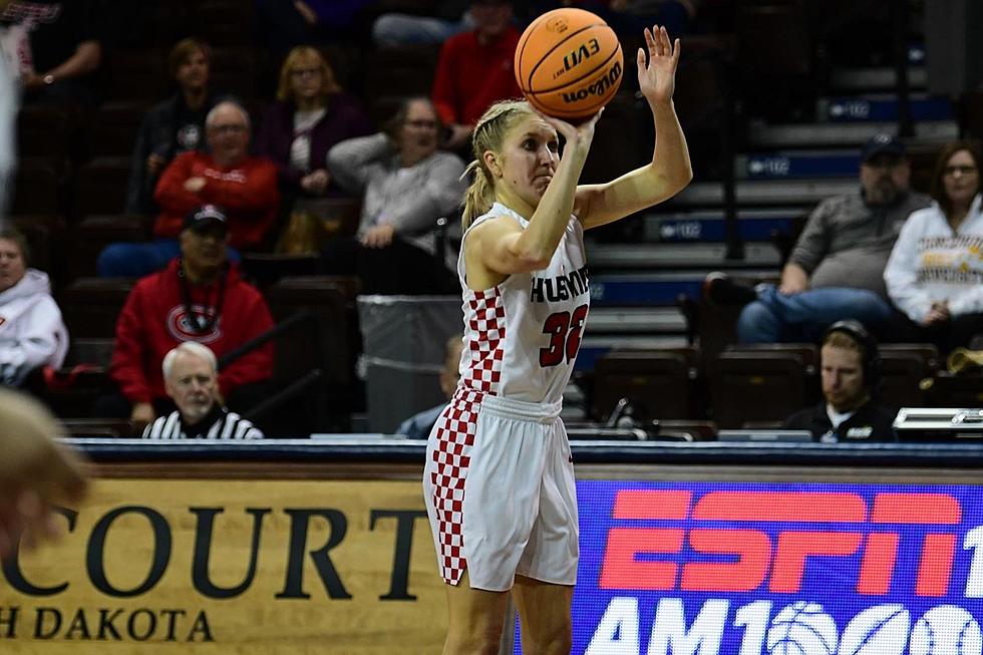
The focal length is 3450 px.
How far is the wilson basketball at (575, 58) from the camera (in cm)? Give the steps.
Edge pixels: (568, 7), (568, 122)
Real span ≈ 30.9 cm
Span in pixels = 122 − 7 = 115 px
Distance = focal length × real span ÷ span in pixels = 3450 × 30.9 ÷ 115 = 927.0 cm
